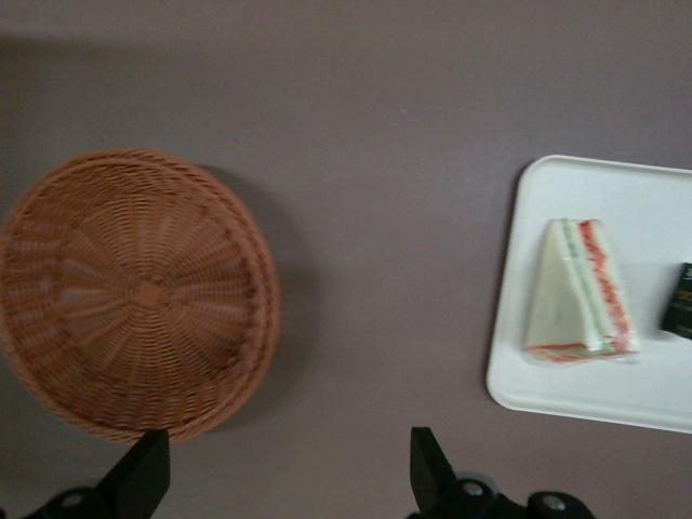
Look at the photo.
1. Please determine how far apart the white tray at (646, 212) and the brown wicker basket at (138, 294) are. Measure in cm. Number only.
53.3
